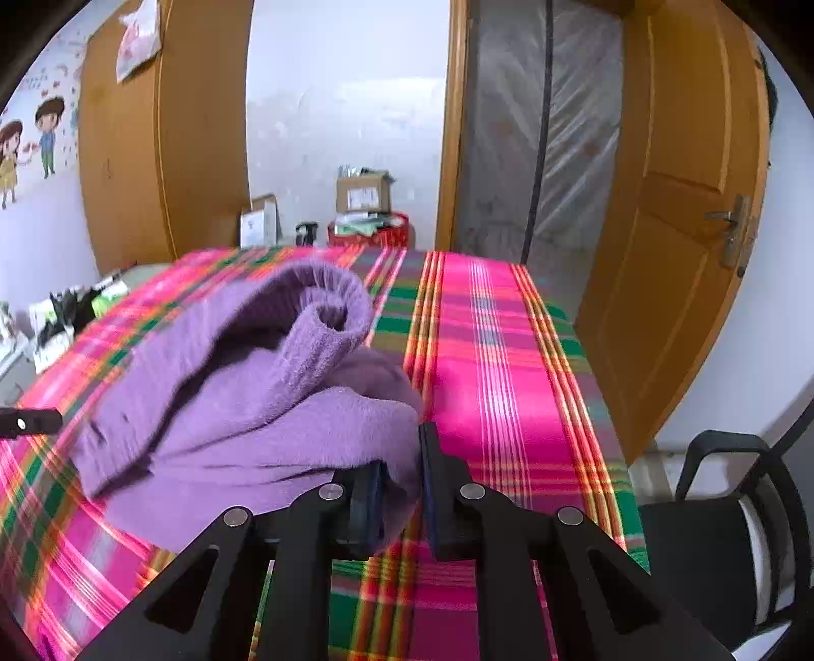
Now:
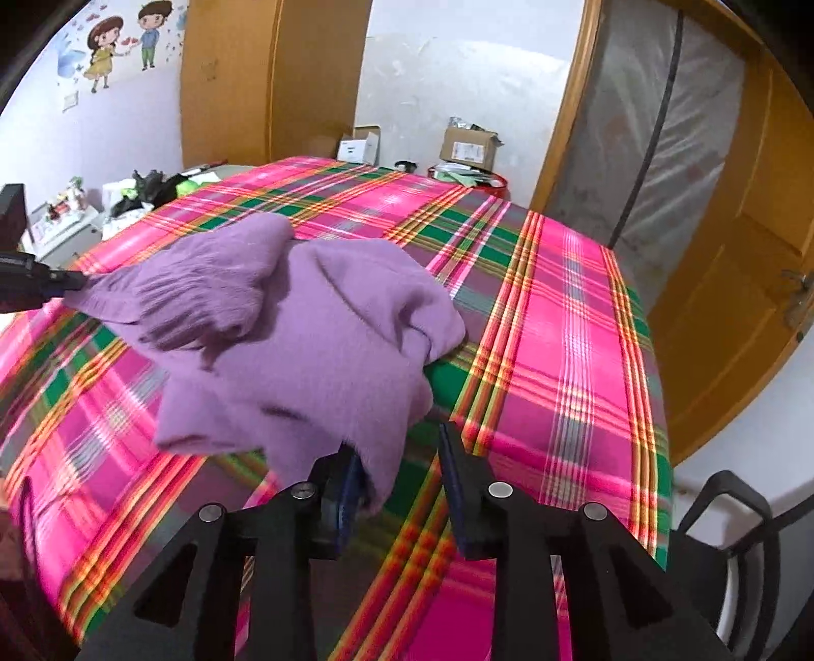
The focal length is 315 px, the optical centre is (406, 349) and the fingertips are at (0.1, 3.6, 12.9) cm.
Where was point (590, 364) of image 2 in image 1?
[518, 417]
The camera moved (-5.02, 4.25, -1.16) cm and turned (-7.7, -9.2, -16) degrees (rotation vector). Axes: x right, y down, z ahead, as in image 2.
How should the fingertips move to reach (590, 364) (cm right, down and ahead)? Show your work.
Same point in image 1: (518, 417)
Lens distortion: too large to triangulate
Depth ≈ 24.6 cm
Right of the camera ≈ 16.5 cm
Down from the camera ≈ 1.4 cm
Offset = (right, down, depth) - fingertips = (16.5, 1.4, 24.6) - (0.1, 3.6, 12.9) = (16.4, -2.2, 11.7) cm
Would the fingertips close on that exact spot? no
